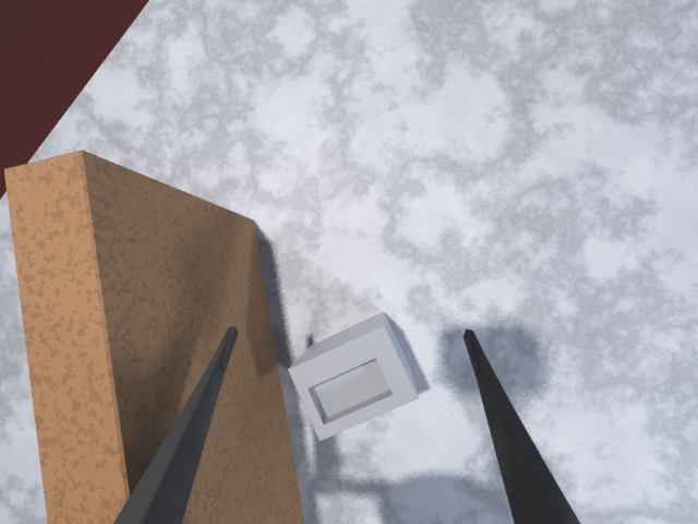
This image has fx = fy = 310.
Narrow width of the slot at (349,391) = 2.2 cm
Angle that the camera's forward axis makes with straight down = 7°
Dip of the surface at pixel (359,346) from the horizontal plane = 0°
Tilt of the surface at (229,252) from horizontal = 90°
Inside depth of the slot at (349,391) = 0.9 cm
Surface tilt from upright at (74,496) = 90°
